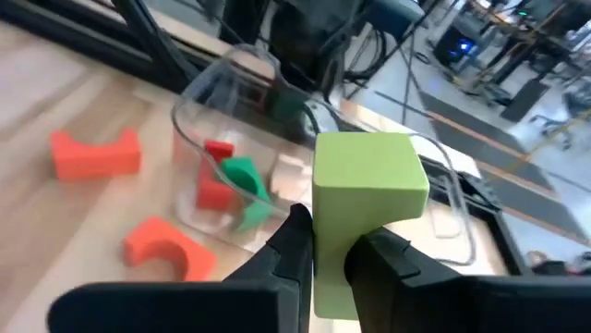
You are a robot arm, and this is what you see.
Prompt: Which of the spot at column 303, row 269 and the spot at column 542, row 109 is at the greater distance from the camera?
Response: The spot at column 542, row 109

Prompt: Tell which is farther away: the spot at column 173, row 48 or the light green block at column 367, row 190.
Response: The spot at column 173, row 48

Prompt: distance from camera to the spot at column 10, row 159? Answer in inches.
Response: About 9.3 inches

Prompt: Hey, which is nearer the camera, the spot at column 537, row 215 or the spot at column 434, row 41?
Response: The spot at column 537, row 215

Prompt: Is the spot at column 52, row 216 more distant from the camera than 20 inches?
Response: No

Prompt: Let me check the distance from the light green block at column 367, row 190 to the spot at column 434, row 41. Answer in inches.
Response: About 187.0 inches

